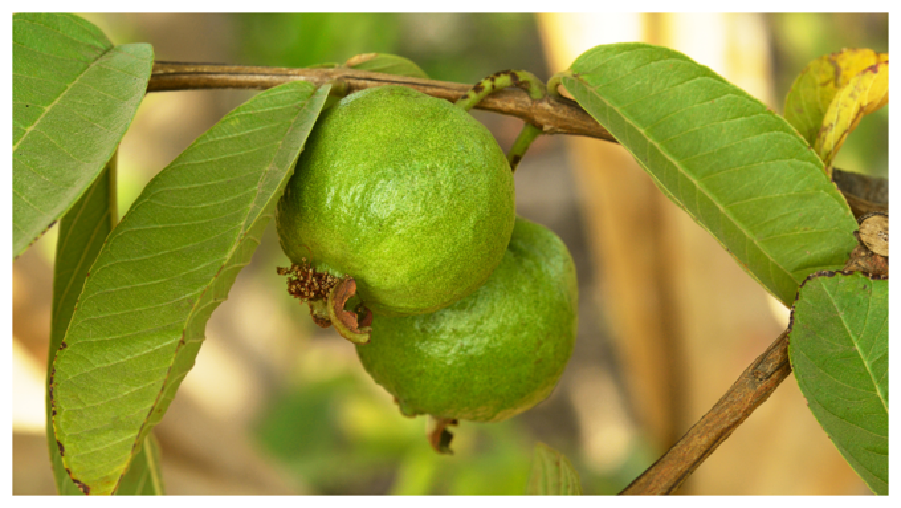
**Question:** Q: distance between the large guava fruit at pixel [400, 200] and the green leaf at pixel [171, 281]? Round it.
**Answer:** 6 cm

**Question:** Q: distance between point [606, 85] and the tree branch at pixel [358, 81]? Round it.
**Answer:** 7 cm

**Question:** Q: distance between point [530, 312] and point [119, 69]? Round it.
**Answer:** 13 cm

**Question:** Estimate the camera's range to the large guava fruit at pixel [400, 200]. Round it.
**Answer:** 21 cm

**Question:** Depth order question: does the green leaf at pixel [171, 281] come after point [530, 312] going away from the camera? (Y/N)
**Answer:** N

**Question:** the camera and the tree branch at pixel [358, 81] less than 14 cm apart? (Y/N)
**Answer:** N

